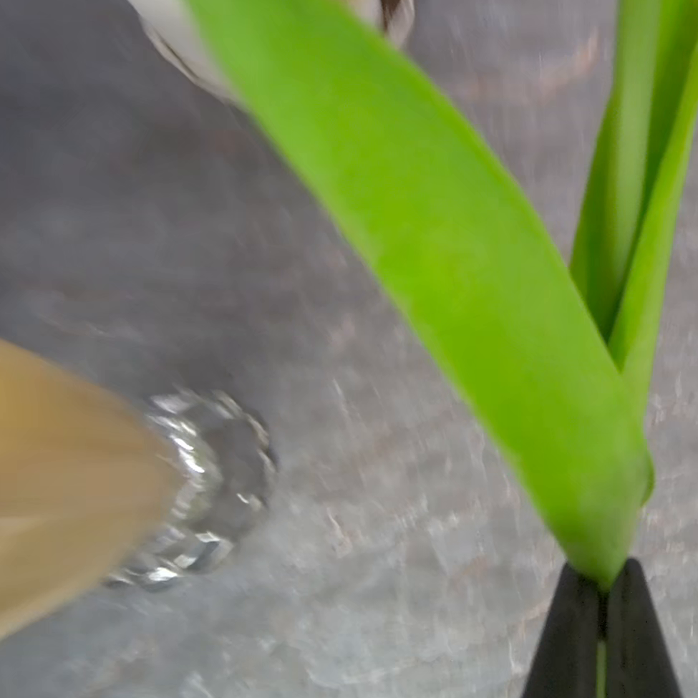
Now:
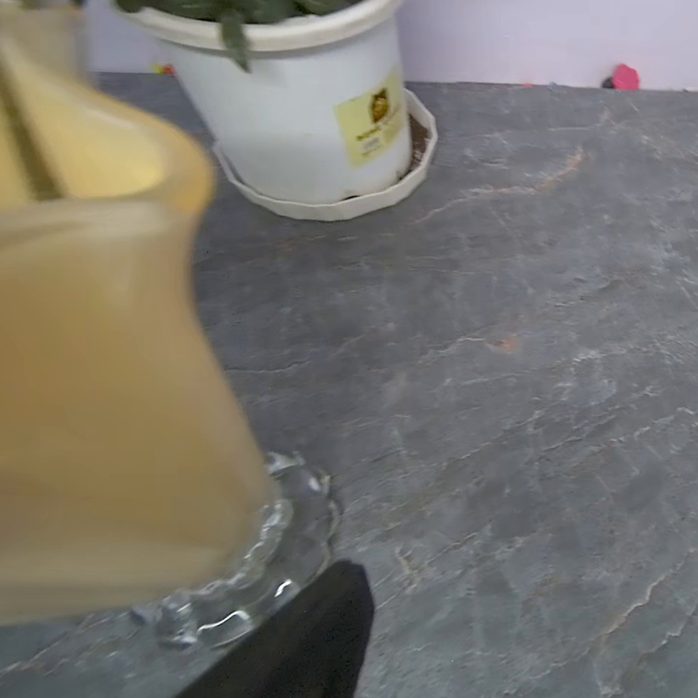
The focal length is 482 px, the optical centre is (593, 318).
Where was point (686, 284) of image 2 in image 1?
[687, 246]
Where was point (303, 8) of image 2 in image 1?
out of view
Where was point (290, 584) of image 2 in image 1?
[223, 537]
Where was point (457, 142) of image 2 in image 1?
[442, 13]
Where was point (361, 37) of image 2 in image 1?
out of view
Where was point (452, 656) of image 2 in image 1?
[376, 621]
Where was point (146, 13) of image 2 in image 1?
out of view
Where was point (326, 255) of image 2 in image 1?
[274, 161]
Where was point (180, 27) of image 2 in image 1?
out of view
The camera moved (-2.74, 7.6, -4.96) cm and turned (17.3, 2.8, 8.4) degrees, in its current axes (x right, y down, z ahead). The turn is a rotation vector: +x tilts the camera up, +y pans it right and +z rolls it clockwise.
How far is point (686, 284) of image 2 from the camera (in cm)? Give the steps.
Match in image 1: (687, 246)
Lens distortion: small
Without the rotation = (687, 246) rotated by (-17.3, -2.8, -8.4) degrees = (662, 381)
Parallax in y = 381 - 284 = 97 px
Pixels from centre = 381 - 318 = 63 px
Depth = (focal length * move down - pixels from centre * move ahead) / parallax = (482 * 7.6 - 63 * (-4.96)) / 97 = (3663.2 - (-312.48)) / 97 = 3975.68 / 97 = 41.0 cm
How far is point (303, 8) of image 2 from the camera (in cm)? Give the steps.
Match in image 1: out of view, so can't triangulate
Estimated depth ~ 27.5 cm
